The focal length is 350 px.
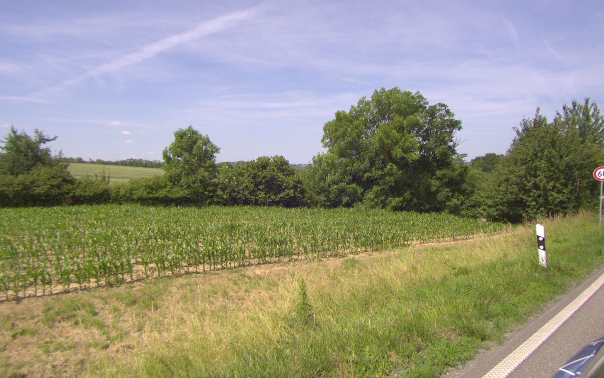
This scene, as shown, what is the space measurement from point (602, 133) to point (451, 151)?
10.8m

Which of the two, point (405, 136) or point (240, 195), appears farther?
point (405, 136)

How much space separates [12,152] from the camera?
2281cm

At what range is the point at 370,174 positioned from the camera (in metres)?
31.2

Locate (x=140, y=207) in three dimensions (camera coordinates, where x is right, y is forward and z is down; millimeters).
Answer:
(-10742, 23044, 1190)

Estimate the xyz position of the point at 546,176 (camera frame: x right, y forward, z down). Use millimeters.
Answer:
(17011, 25340, -841)

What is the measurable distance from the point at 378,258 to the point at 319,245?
2647 millimetres

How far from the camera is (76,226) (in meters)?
13.3

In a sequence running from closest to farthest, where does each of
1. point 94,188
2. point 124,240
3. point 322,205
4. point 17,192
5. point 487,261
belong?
point 487,261 < point 124,240 < point 17,192 < point 94,188 < point 322,205

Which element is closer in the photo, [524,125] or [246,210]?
[246,210]

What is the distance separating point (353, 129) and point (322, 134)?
296cm

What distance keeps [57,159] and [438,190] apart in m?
32.6

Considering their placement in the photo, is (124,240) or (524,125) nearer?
(124,240)

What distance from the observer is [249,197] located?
91.7 feet

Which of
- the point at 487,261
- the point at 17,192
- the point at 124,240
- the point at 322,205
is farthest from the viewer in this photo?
the point at 322,205

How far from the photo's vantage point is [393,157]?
33.8m

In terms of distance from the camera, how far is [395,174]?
3151 cm

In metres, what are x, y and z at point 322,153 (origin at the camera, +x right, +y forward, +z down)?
(2.02, 35.79, -3.45)

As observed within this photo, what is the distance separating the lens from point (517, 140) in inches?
1271

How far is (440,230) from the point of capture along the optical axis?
18671mm

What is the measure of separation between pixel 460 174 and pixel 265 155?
19.1 metres

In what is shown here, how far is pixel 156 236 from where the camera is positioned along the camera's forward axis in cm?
1185

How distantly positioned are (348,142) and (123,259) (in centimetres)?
2969
